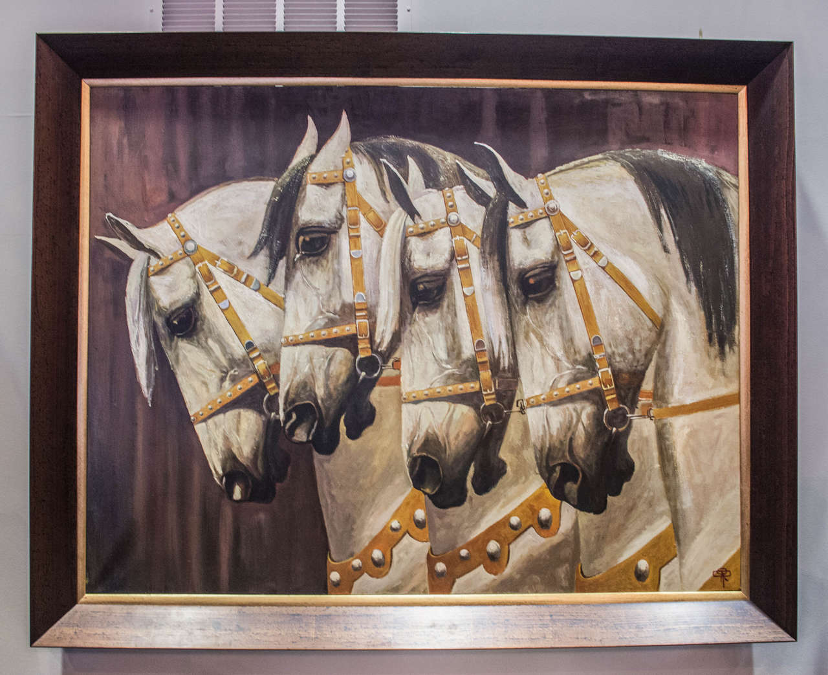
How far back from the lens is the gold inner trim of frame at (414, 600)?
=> The camera is 74.9 centimeters from the gold inner trim of frame at (414, 600).
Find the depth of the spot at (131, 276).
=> 75.5 centimeters or so.
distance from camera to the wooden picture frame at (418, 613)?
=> Roughly 74.8 centimeters.
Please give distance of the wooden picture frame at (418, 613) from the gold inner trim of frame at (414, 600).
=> Best guess: 1.6 centimeters.
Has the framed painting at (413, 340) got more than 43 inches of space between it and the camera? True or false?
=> false
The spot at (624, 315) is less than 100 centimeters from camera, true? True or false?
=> true
